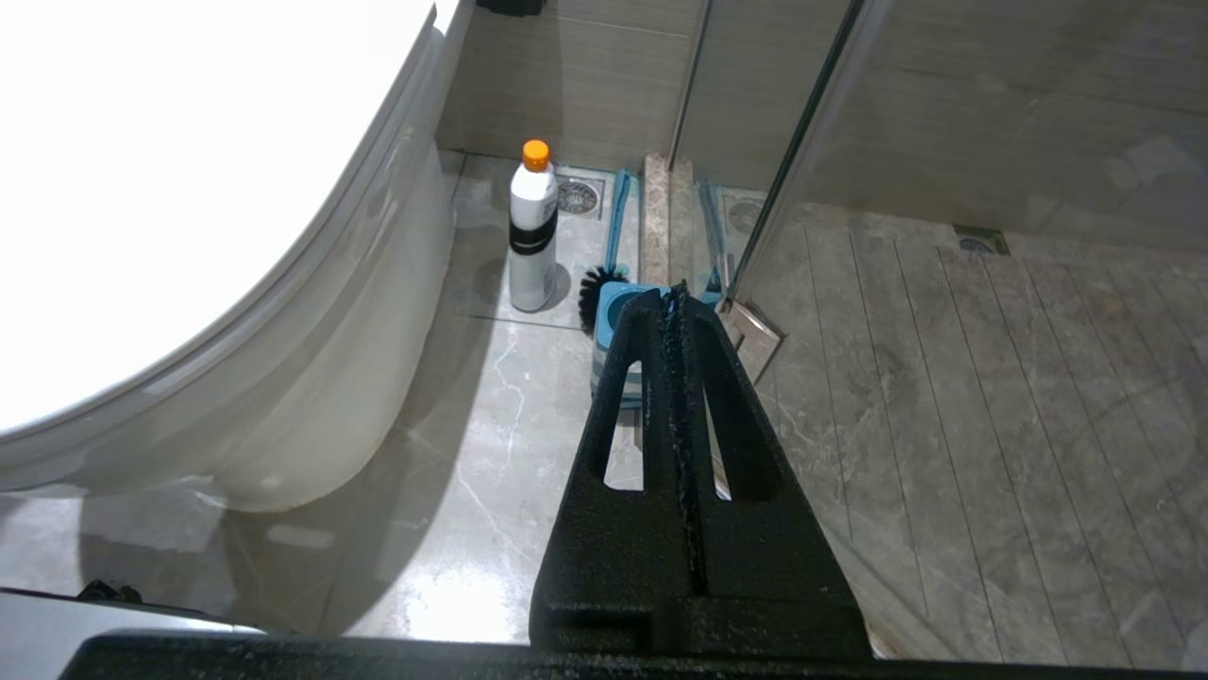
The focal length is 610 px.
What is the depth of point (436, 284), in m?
0.911
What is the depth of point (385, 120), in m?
0.514
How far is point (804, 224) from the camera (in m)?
0.461
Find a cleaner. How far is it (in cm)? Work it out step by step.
Pixel: (534, 182)
Edge pixels: (510, 225), (556, 226)
Size in pixels = √((556 − 510)² + (226 − 225)²) = 46 px
Real size ≈ 6.1 cm
Distance = focal length × real size ÷ size in pixels = 610 × 6.1 ÷ 46 = 80.9 cm
